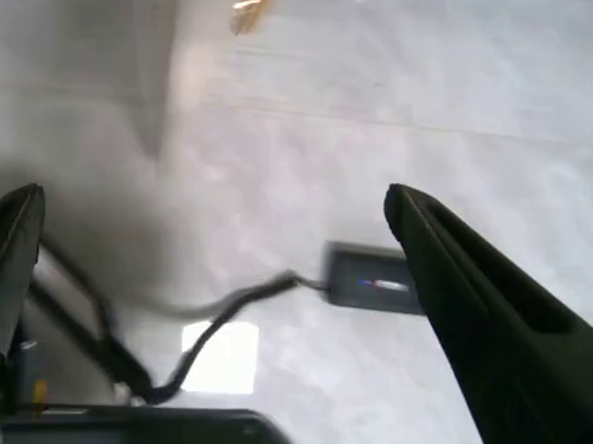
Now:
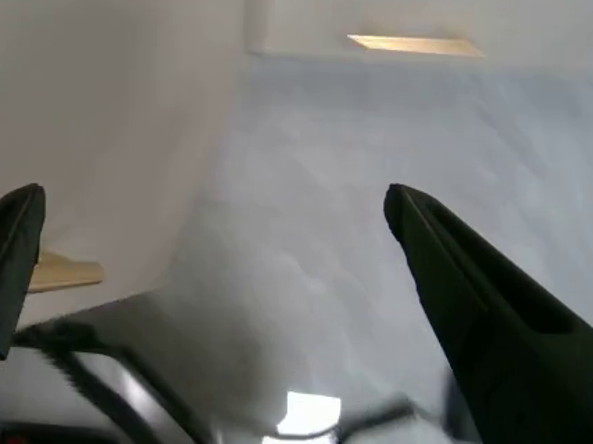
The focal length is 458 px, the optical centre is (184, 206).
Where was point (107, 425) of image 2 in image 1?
hidden
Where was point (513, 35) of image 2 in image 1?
out of view
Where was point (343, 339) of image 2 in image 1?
[239, 223]
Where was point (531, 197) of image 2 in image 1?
[401, 93]
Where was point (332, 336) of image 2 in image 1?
[229, 221]
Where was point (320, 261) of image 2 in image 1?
[217, 153]
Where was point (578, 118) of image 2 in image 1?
[441, 23]
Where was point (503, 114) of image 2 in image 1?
[380, 17]
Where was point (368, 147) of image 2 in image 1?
[262, 45]
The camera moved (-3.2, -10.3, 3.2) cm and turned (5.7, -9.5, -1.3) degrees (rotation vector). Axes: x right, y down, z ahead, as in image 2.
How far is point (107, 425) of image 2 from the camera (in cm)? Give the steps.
Match in image 1: hidden, so can't triangulate
Depth by eye ≈ 52.5 cm
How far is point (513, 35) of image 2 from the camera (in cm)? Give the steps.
Match in image 1: out of view, so can't triangulate
Depth by eye ≈ 57.0 cm
